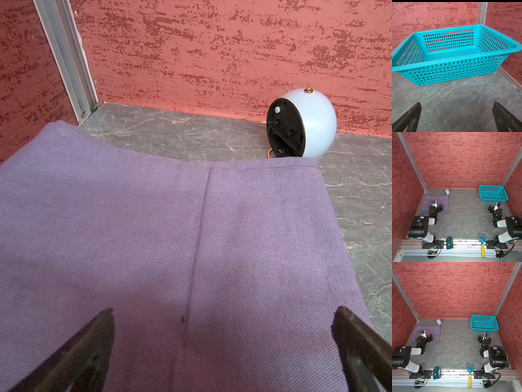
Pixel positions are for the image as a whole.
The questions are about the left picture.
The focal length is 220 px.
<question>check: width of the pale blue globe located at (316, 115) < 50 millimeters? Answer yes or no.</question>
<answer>no</answer>
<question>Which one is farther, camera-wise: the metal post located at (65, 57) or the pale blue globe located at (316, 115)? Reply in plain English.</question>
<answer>I think the metal post.</answer>
